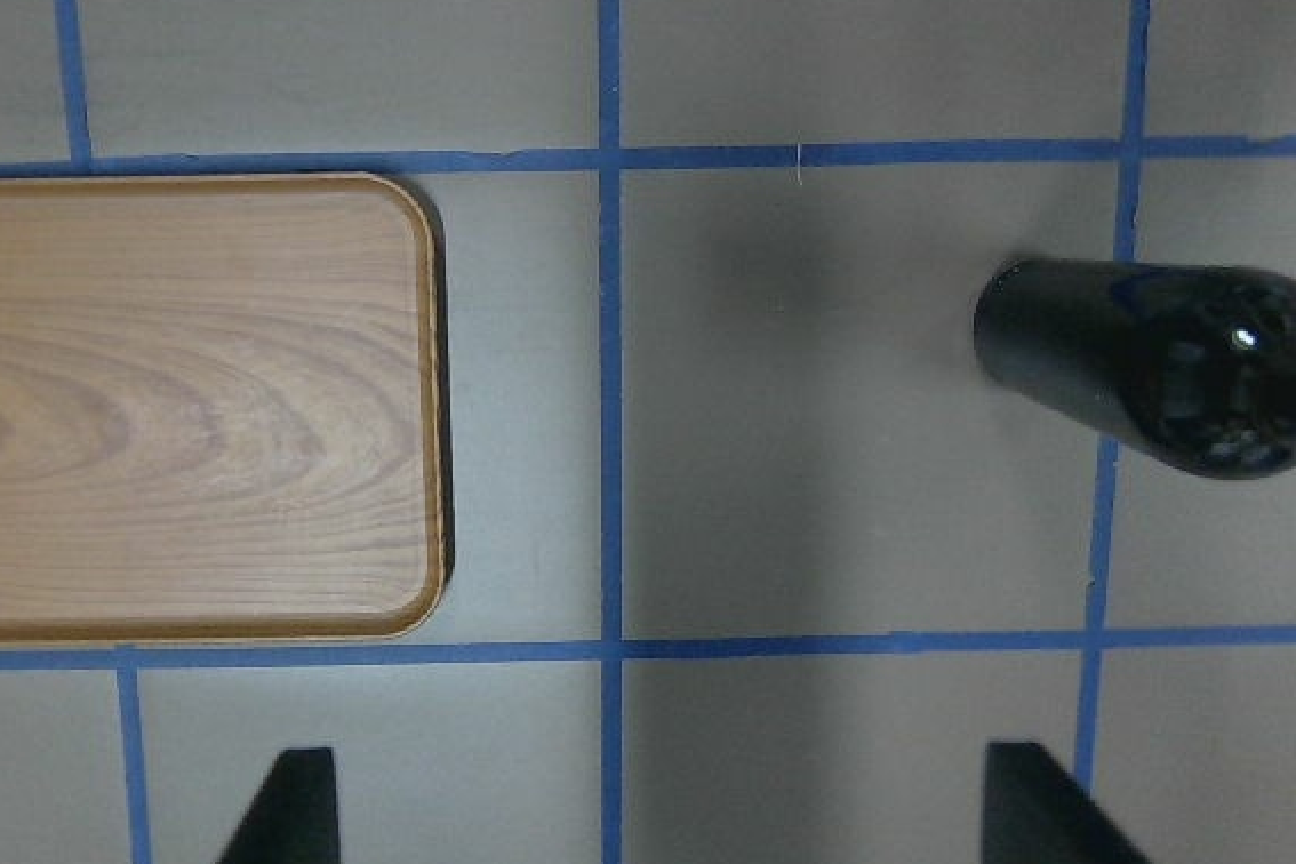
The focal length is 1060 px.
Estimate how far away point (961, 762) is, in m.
0.543
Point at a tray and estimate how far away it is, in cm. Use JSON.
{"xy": [140, 408], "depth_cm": 50.5}
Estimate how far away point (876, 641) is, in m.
0.532
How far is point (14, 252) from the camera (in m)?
0.492
